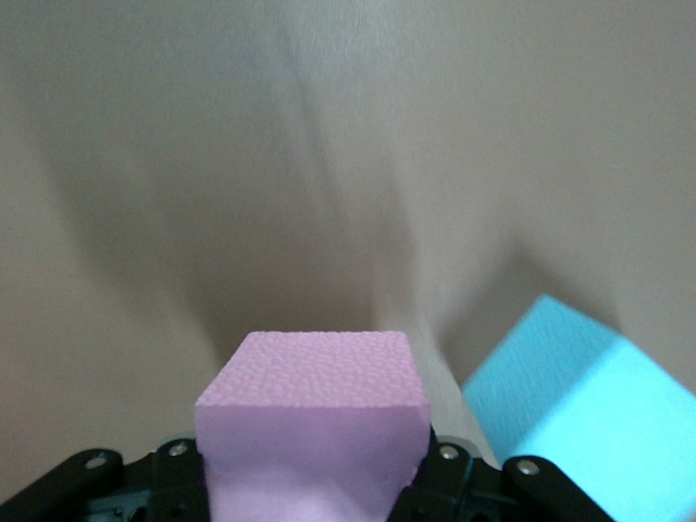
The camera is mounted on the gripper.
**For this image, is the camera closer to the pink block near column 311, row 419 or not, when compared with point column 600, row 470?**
Yes

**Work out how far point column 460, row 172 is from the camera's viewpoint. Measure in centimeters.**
18.1 centimeters

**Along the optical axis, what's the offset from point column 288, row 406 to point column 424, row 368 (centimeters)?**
8.8 centimeters

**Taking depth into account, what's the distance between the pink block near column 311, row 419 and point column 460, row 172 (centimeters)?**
12.2 centimeters

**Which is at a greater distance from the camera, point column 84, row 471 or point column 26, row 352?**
Point column 26, row 352

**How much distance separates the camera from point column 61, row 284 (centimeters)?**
18.9 centimeters

